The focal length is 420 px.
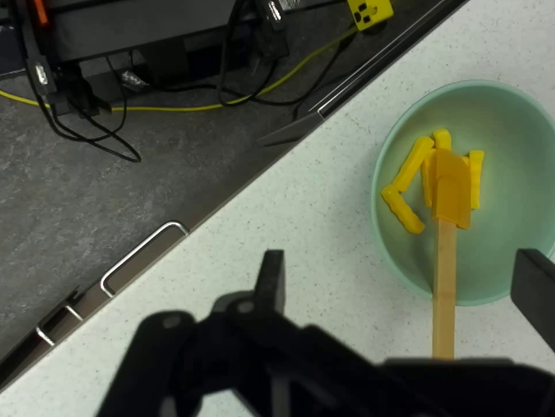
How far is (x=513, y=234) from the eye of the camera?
37.0 centimetres

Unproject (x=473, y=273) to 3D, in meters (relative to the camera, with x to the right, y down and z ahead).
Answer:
(0.174, 0.058, 0.361)

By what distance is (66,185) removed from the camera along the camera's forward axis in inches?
50.99

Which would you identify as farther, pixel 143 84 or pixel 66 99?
pixel 143 84

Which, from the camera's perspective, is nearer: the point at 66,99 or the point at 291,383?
the point at 291,383

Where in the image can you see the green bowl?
(521, 174)

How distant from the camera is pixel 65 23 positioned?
46.2 cm

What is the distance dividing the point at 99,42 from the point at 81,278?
1.019 m

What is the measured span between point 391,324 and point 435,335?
108 mm

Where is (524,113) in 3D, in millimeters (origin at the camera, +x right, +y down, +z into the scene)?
(202, -78, 332)

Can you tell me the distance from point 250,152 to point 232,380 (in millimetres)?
1261

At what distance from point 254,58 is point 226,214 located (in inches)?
41.24

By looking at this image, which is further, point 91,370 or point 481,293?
point 91,370

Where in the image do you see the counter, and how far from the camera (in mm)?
(314, 220), 390 mm

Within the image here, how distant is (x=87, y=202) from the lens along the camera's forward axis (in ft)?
4.290

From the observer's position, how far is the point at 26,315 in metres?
1.320

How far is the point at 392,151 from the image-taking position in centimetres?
37.9

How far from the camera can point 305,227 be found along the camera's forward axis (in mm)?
390

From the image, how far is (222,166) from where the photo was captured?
134.8 centimetres
